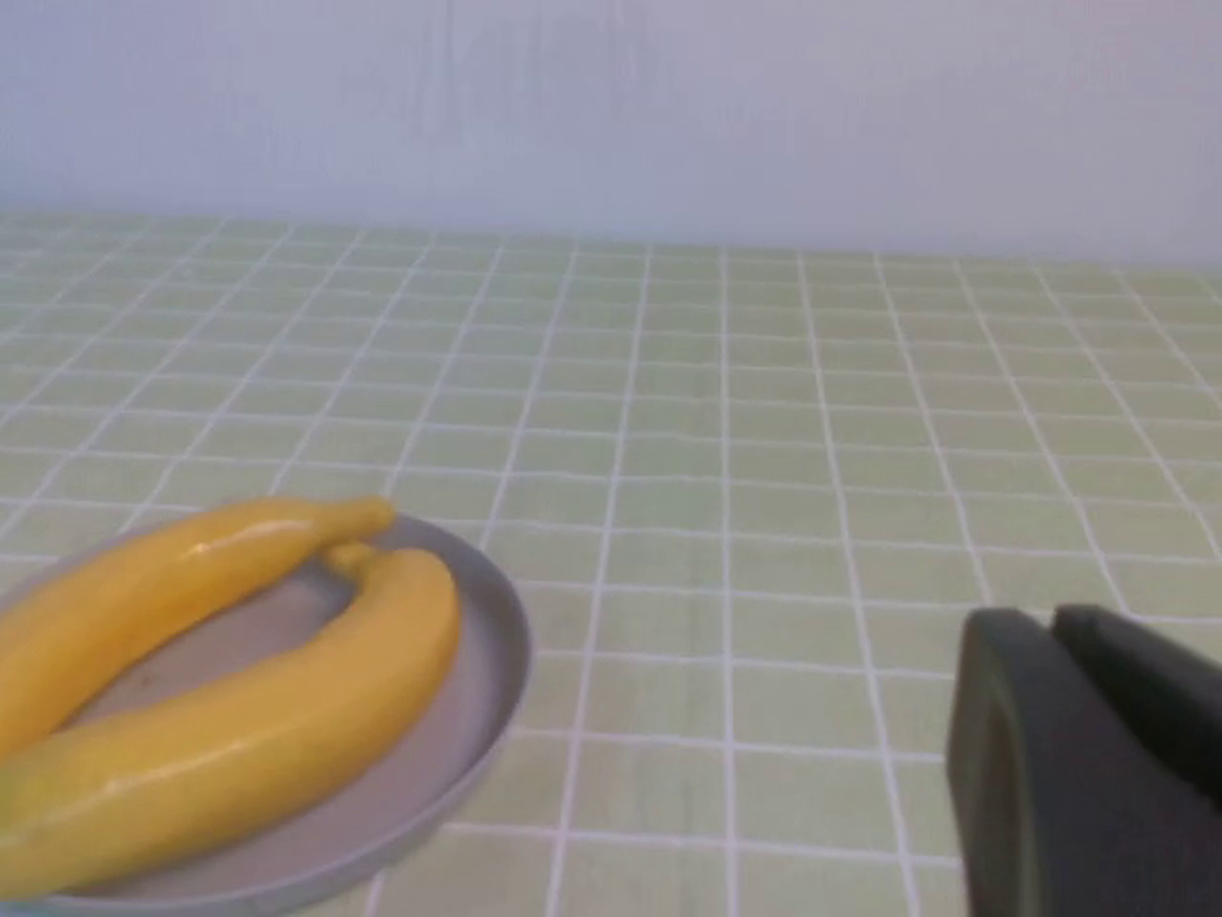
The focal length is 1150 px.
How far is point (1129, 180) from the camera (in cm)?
72.9
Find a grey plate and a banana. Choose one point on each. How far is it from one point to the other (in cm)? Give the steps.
Grey plate: at (316, 854), depth ≈ 31.8 cm
Banana: at (134, 597), depth ≈ 37.5 cm
Offset across the image ≈ 9.7 cm
Depth offset = 37.5 − 31.8 = 5.7 cm
Distance = √(offset across the image² + depth offset²) = √(9.7² + 5.7²) = 11.3 cm
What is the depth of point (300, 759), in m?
0.316
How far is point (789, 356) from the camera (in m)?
0.632
